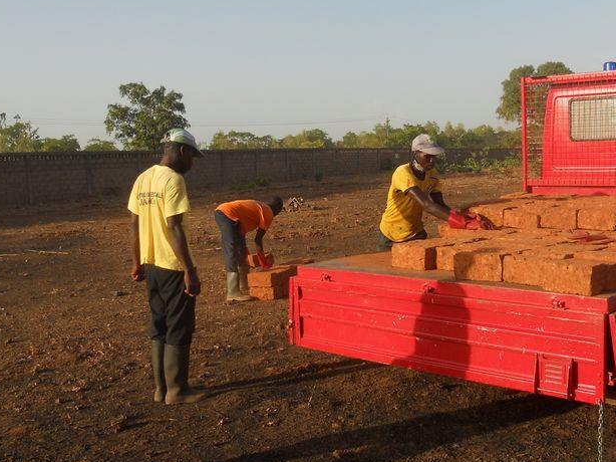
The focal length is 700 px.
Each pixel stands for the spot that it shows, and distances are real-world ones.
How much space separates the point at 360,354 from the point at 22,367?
113 inches

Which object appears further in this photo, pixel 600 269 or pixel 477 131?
pixel 477 131

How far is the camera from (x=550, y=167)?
6146 mm

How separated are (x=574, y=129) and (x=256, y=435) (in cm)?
391

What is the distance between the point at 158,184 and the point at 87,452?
158cm

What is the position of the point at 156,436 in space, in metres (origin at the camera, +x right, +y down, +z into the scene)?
(-0.84, 1.15, 4.06)

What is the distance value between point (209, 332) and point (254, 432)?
2389 mm

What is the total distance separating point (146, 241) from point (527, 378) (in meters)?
2.49

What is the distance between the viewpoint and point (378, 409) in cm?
426

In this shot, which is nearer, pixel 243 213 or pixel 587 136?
pixel 587 136

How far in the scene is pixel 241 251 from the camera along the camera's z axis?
7.38 metres

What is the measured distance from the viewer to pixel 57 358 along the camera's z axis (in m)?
5.74

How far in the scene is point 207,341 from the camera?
603 cm

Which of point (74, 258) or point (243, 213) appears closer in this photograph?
point (243, 213)

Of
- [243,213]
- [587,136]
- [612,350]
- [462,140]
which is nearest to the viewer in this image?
[612,350]

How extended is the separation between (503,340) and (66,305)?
18.5 feet

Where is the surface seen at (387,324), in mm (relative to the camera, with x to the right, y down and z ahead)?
(460, 537, 3985)

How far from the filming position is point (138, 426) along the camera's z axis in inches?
167

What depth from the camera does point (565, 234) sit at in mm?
4392

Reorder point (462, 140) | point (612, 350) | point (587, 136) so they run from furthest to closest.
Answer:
point (462, 140)
point (587, 136)
point (612, 350)

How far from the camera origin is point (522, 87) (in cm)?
608

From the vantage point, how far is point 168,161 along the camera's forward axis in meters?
4.57

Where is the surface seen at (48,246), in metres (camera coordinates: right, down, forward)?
(-4.53, 0.26, 12.82)
